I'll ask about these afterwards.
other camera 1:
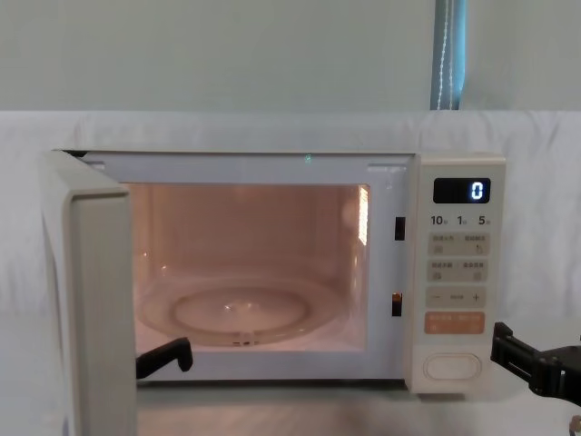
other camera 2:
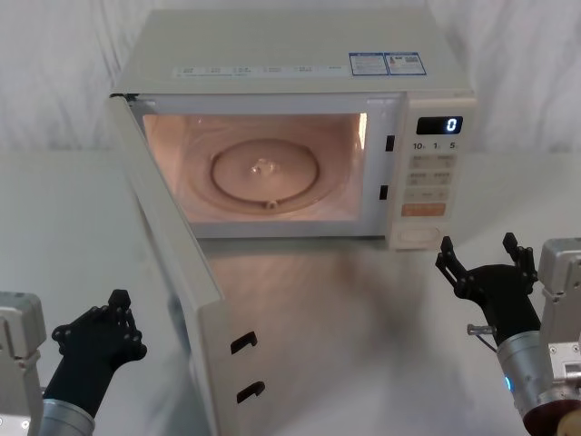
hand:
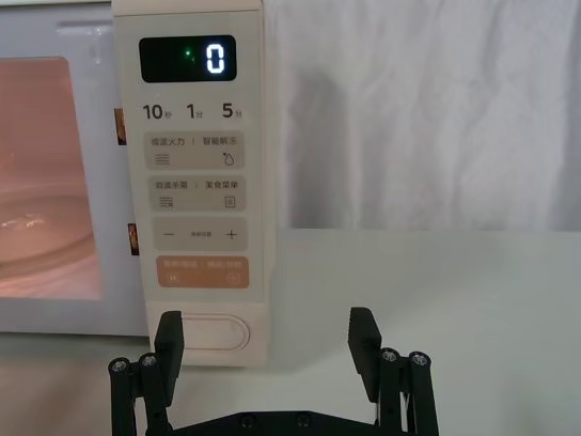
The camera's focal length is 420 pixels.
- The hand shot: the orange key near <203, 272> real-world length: 2.3 inches.
